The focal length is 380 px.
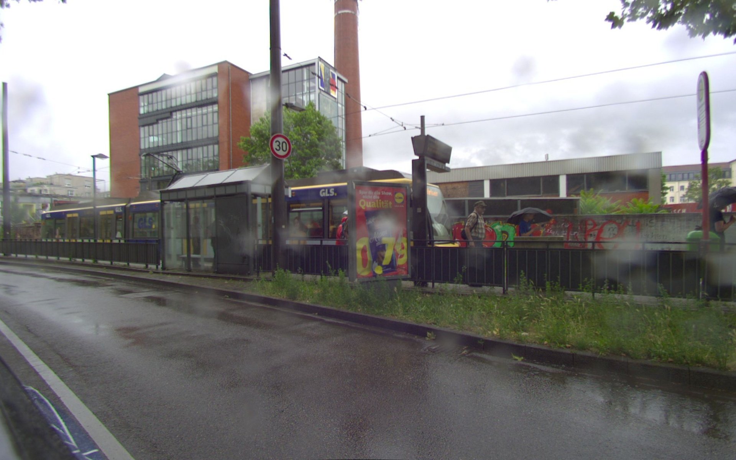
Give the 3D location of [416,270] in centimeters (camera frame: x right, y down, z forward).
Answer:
(112, 85, 798)

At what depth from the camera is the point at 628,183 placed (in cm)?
2326

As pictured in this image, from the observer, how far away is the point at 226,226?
1090 centimetres

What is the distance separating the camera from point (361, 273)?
23.4 feet

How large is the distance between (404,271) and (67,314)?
253 inches

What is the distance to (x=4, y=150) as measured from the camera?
22.5 metres

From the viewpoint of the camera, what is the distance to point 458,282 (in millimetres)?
7603

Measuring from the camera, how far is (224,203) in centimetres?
1095

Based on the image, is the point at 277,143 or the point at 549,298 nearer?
the point at 549,298

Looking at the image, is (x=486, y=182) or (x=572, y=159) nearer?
(x=572, y=159)

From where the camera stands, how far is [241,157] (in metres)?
39.5

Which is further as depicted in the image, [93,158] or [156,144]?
[156,144]

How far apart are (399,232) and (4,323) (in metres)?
7.03

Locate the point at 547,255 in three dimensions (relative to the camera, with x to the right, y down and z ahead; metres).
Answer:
(3.32, 0.46, 6.83)

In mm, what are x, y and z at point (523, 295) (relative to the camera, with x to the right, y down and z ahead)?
(2872, 1157, 6796)

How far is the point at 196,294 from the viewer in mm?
9703

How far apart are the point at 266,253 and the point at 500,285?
5.97 meters

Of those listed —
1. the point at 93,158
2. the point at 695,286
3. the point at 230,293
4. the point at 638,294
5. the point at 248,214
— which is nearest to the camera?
the point at 638,294

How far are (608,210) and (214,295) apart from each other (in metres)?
15.7

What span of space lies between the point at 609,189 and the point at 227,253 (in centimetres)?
1986

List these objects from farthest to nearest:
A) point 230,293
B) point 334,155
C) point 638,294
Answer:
point 334,155 > point 230,293 > point 638,294

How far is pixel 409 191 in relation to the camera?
760 cm

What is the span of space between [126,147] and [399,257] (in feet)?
157
